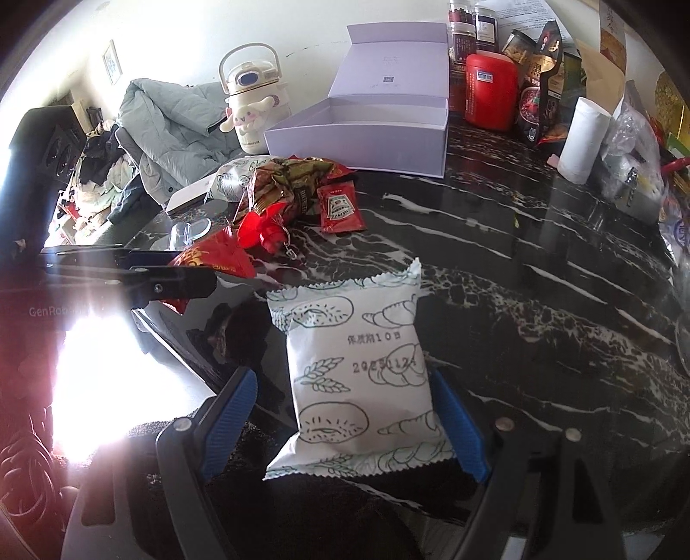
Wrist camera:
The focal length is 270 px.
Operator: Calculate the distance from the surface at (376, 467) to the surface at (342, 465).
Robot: About 1.4 centimetres, straight-line.
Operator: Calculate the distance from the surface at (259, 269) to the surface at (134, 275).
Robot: About 11.4 centimetres, straight-line.
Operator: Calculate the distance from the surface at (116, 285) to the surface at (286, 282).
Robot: About 12.6 centimetres, straight-line.
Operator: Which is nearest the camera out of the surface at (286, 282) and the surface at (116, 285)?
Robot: The closer one is the surface at (116, 285).
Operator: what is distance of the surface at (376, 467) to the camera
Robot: It's about 9.3 centimetres away.
